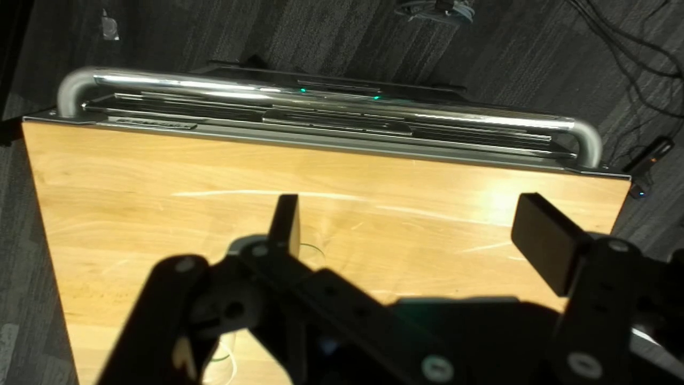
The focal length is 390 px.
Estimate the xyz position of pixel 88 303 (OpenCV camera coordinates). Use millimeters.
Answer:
(-355, 159, 538)

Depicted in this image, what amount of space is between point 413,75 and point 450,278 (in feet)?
3.016

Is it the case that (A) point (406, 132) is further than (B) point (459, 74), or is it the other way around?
(B) point (459, 74)

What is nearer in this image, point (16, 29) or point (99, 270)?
point (99, 270)

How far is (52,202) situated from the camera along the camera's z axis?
480 millimetres

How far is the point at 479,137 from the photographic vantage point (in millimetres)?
490

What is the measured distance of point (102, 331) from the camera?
558 millimetres

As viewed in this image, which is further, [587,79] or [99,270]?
[587,79]

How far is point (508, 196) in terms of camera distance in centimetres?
47.0

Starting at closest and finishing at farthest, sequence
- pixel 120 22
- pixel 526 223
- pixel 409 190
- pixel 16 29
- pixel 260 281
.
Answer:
pixel 260 281 < pixel 526 223 < pixel 409 190 < pixel 16 29 < pixel 120 22

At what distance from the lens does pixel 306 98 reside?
1.475 feet

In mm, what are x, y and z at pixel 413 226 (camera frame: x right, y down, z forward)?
(85, 48, 488)

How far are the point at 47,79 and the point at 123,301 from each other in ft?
3.716

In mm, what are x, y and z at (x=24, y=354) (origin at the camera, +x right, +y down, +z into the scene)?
(-1486, 769, 1809)

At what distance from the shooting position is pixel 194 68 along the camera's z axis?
50.45 inches

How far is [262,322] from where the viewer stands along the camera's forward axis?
0.110 m

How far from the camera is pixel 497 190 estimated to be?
46.7 cm

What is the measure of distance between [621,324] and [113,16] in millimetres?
1487

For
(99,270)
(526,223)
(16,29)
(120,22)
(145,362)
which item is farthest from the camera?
(120,22)

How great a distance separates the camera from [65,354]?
1.807m

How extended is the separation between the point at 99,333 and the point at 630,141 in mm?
1637

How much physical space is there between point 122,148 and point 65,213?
123 millimetres

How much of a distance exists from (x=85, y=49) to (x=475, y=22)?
1.241m
